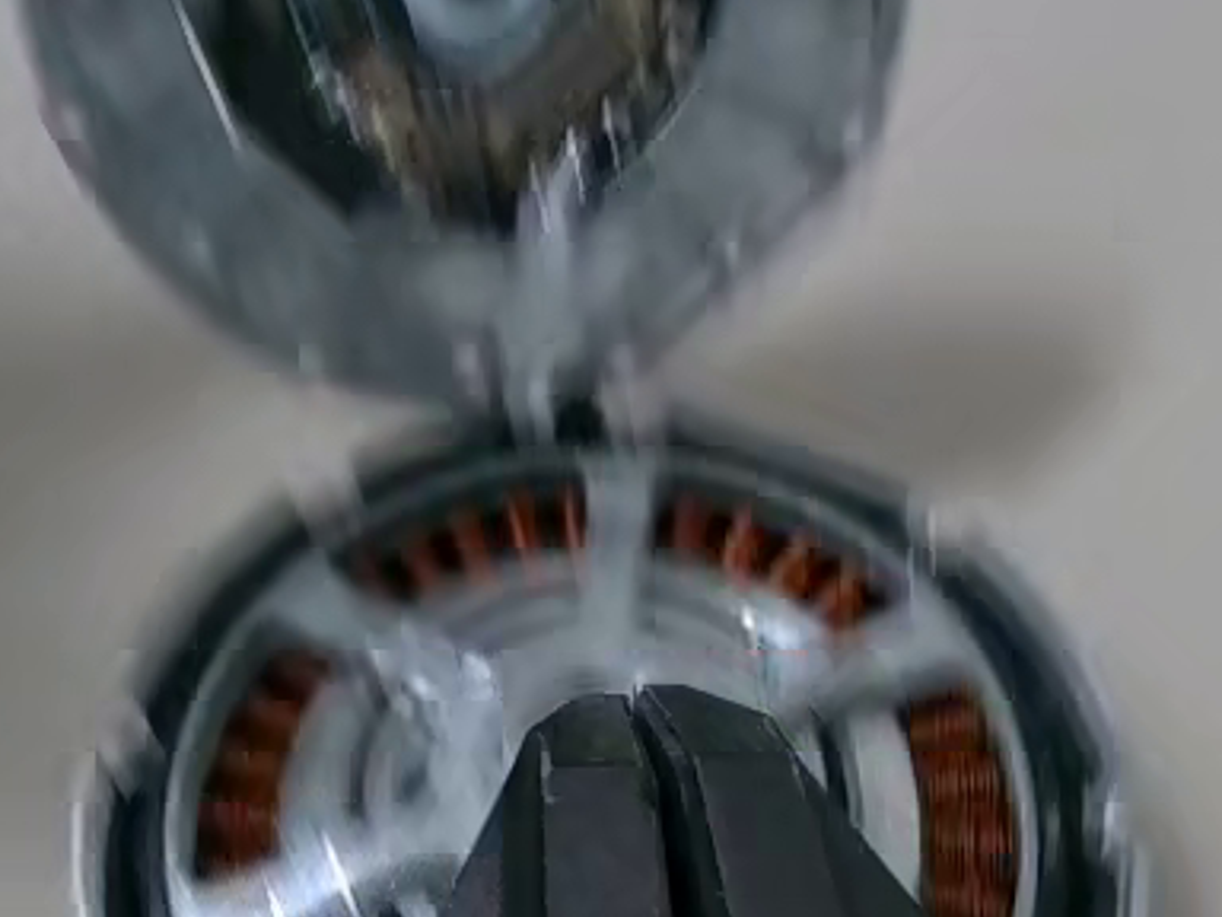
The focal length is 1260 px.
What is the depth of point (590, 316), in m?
0.141
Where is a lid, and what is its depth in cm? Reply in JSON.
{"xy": [456, 113], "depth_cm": 13.9}
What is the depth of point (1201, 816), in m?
0.140
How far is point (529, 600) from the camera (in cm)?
13.2
